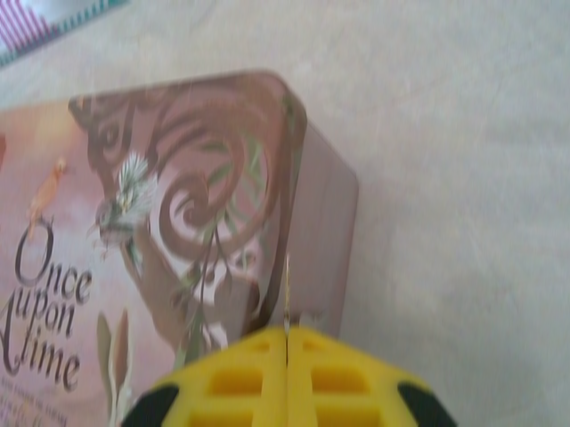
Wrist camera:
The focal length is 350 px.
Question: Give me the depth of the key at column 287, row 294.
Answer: Approx. 4.1 inches

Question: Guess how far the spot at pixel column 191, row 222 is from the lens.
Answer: Approx. 4.5 inches

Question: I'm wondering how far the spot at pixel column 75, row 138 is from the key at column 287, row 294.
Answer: Approx. 4.6 inches

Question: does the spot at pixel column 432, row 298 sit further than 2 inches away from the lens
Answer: Yes

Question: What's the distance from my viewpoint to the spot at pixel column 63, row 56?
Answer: Approx. 13.7 inches

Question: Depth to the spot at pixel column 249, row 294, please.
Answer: Approx. 3.9 inches

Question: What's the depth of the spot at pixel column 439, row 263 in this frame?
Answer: Approx. 5.9 inches

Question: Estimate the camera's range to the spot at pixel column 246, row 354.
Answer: Approx. 3.0 inches

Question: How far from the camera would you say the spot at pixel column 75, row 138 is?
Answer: Approx. 5.9 inches

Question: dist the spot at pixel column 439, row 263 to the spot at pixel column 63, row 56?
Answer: Approx. 15.4 inches

